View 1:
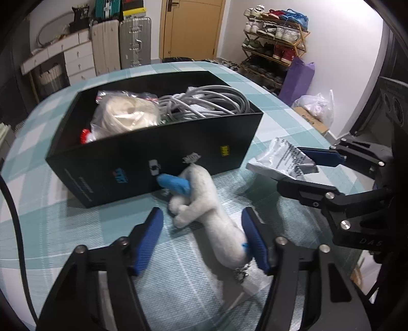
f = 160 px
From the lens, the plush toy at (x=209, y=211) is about 109 millimeters away.
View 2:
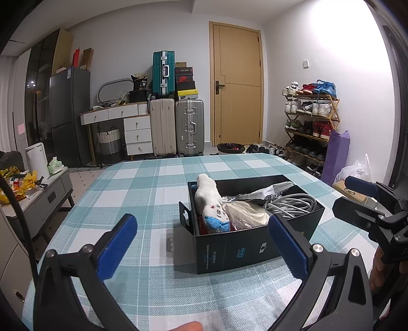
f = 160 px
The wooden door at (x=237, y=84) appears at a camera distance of 2194 millimeters.
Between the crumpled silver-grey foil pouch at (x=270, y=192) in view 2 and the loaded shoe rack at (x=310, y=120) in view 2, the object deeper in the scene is the loaded shoe rack.
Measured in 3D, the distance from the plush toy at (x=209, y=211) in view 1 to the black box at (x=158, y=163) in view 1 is 53 millimeters.
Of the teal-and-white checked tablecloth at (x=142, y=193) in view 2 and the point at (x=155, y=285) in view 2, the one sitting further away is the teal-and-white checked tablecloth at (x=142, y=193) in view 2.
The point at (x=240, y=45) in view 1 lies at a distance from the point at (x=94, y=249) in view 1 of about 2434 millimeters.
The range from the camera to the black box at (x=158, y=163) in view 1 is 119 millimeters.
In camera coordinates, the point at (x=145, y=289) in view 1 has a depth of 89 millimeters.
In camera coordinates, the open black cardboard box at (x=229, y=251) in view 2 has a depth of 152 millimeters.
